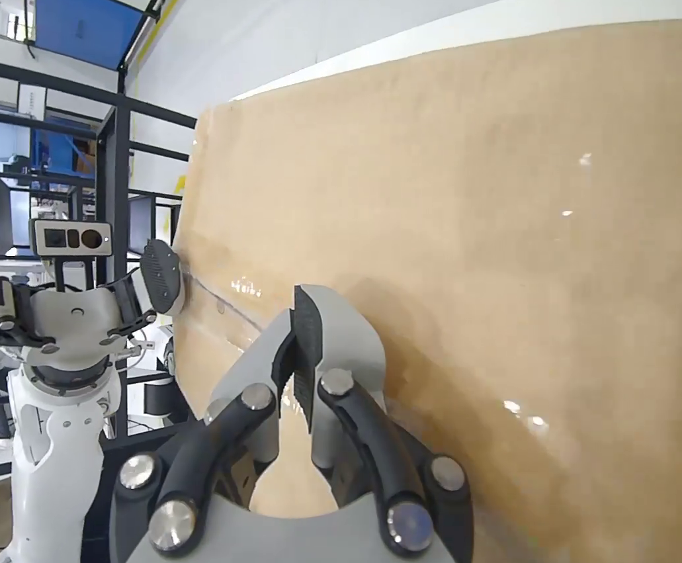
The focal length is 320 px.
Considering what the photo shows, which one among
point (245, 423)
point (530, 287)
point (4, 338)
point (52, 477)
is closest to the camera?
point (245, 423)

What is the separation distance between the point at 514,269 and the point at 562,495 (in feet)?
0.209

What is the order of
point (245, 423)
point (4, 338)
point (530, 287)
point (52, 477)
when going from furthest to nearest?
point (52, 477) > point (4, 338) > point (530, 287) > point (245, 423)

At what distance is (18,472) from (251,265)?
344mm

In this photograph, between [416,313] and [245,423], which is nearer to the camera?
[245,423]

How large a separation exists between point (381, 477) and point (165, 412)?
55.66 inches

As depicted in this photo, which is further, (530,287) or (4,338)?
(4,338)

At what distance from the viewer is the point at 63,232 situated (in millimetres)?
247

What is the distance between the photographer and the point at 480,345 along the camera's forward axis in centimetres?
10.6

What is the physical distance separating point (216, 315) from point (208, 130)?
150 mm

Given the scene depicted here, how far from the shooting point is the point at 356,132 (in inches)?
5.83

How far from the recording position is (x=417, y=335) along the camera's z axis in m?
0.120

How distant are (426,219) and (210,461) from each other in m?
0.103

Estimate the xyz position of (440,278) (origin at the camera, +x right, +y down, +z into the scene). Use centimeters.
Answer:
(3.5, 0.0, 11.8)

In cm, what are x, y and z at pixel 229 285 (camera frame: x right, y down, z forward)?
(-7.7, 0.4, 21.2)

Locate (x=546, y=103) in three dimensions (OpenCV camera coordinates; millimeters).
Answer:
(61, -53, 98)

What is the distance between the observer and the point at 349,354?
91 millimetres

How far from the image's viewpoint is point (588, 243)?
0.090m

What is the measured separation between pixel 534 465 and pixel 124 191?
29.27 inches

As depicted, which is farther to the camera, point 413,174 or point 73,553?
point 73,553

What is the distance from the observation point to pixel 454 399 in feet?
0.356

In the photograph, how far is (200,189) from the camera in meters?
0.253

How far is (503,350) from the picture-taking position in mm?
102
